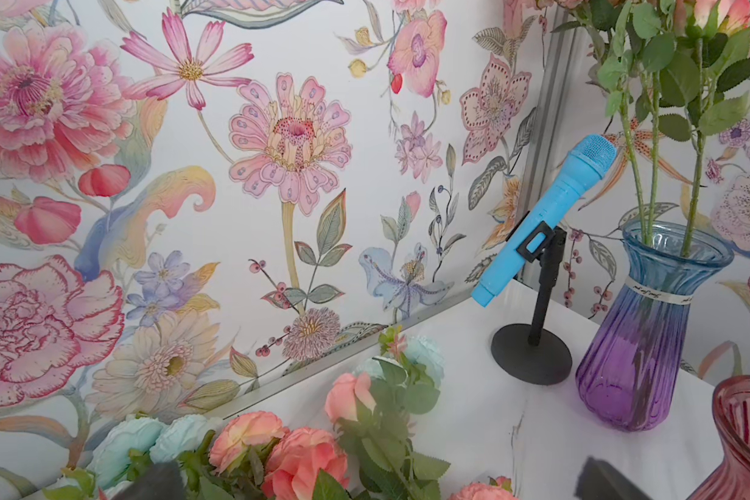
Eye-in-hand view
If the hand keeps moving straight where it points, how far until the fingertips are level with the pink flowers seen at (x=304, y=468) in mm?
169 mm

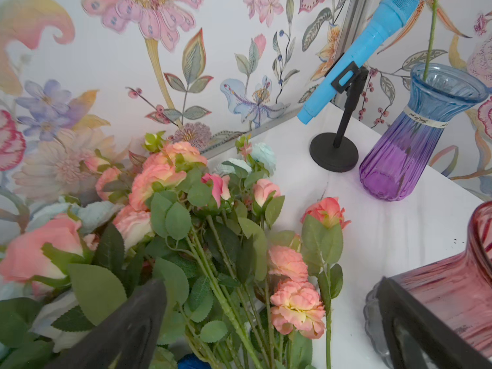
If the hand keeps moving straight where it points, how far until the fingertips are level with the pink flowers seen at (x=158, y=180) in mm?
179 mm

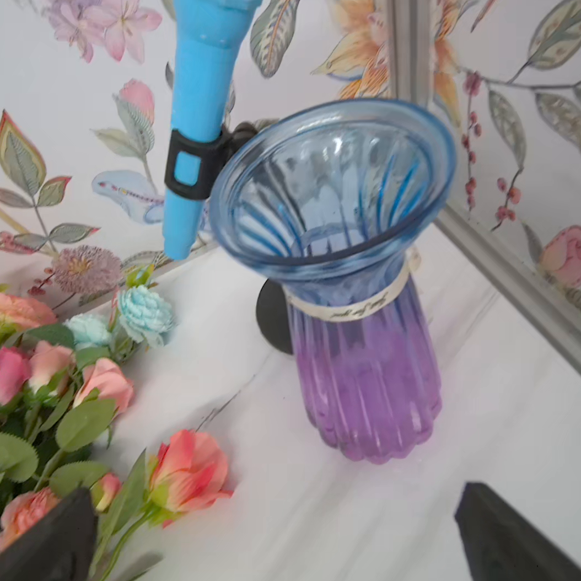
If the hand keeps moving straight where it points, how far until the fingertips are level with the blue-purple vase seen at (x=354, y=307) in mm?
86 mm

